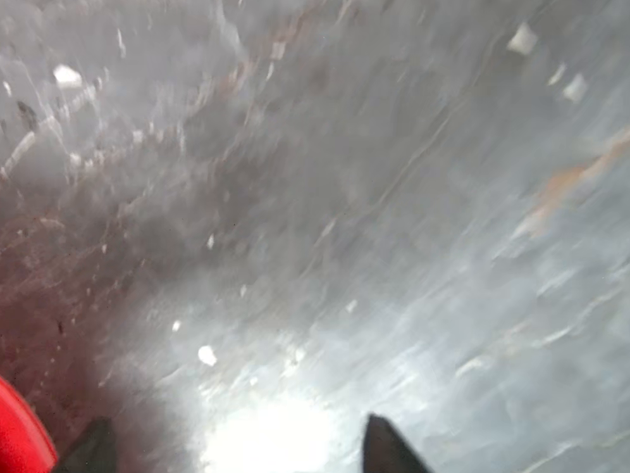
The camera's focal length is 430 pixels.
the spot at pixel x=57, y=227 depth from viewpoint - 139 mm
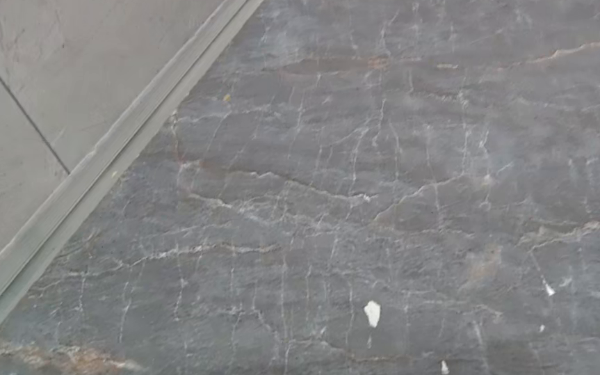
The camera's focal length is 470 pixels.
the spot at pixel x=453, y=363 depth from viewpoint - 162 mm
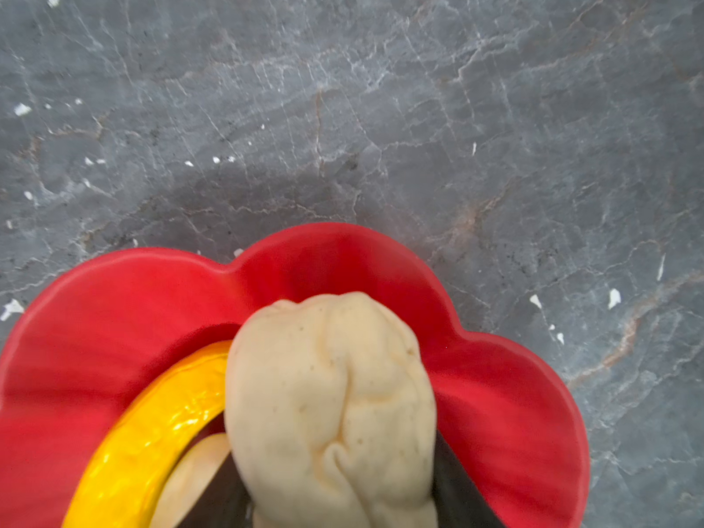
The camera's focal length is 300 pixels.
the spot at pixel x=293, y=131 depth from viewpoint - 154 mm
